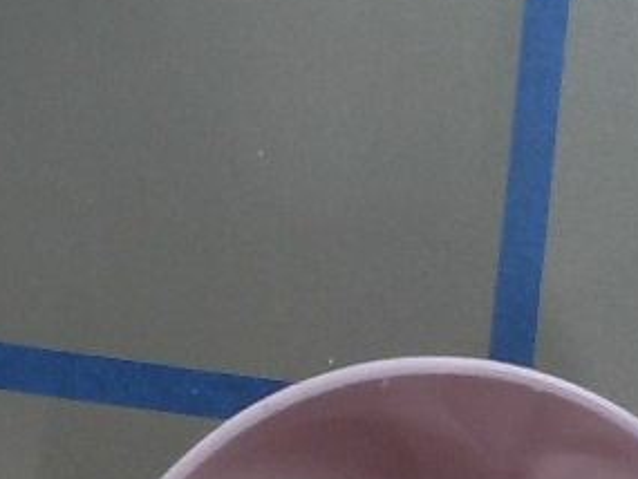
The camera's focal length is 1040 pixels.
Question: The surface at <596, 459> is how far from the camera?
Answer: 191 millimetres

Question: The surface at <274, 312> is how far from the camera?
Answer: 230 millimetres

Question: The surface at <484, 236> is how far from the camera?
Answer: 230 millimetres

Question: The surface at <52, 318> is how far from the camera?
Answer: 231 millimetres

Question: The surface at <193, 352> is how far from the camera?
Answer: 229 millimetres

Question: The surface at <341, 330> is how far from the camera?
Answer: 229 millimetres

